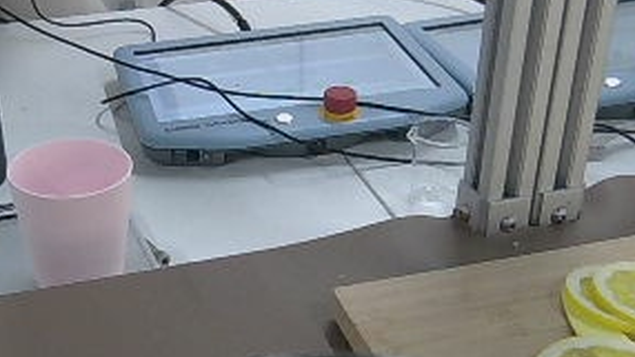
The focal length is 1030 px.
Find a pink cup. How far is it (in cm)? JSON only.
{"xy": [72, 185], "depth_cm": 63.8}
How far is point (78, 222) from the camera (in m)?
0.613
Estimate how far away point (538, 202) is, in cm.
58.5
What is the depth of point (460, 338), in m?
0.489
